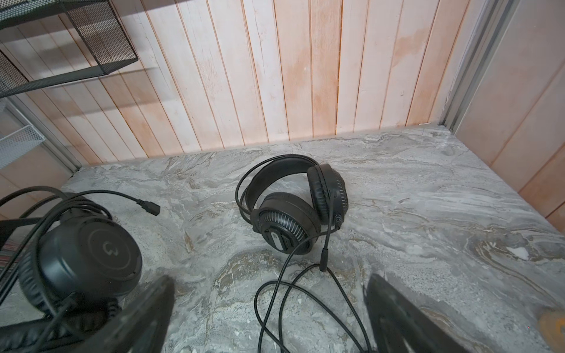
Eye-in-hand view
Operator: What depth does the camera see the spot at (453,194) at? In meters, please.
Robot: I'd estimate 0.357 meters.
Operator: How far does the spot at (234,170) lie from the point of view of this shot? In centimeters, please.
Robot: The spot at (234,170) sits about 51.8 centimeters away.
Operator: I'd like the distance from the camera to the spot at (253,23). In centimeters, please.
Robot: It's 43.9 centimeters away.
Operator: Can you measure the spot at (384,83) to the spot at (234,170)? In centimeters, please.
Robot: It's about 43.0 centimeters.
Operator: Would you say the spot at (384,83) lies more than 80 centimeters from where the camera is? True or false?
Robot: false
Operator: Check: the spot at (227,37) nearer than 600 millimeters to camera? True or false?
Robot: true
